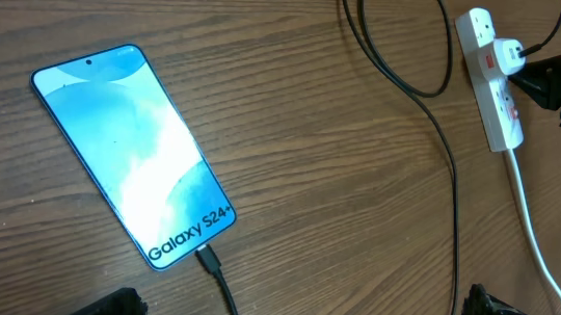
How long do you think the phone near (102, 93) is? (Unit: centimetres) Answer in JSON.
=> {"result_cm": 16}
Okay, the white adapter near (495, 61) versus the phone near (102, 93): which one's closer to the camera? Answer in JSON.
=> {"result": "phone"}
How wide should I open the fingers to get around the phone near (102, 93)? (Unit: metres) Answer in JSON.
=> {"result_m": 0.08}
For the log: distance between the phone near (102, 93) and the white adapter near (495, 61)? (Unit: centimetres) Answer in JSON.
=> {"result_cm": 46}
